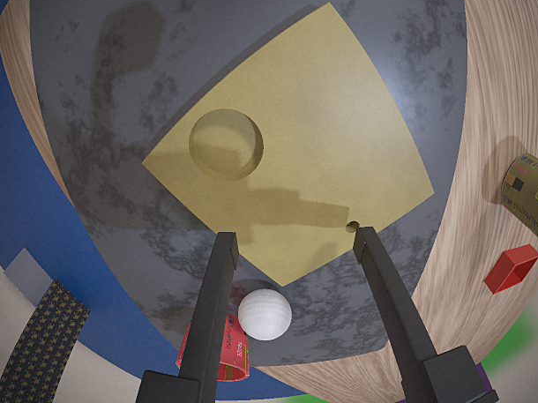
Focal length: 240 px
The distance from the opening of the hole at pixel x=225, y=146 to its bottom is 1.0 cm.
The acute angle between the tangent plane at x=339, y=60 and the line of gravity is 90°.
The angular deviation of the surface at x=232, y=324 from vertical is 9°.
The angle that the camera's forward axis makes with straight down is 31°.
